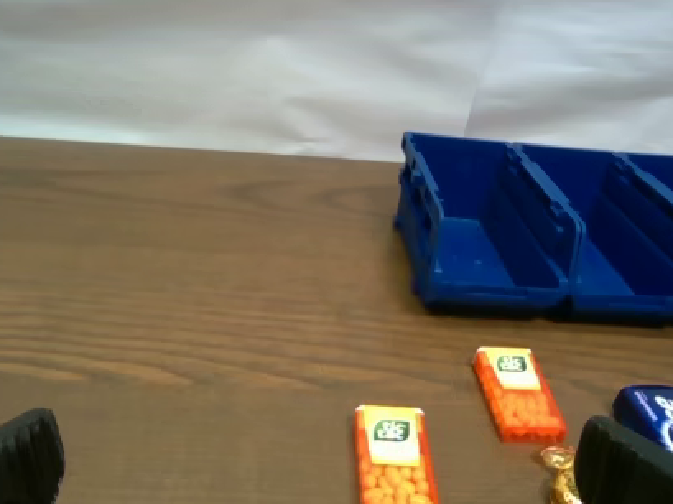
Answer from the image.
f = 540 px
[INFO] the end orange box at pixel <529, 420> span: 0.06m.
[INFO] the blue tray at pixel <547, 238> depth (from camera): 0.40m.
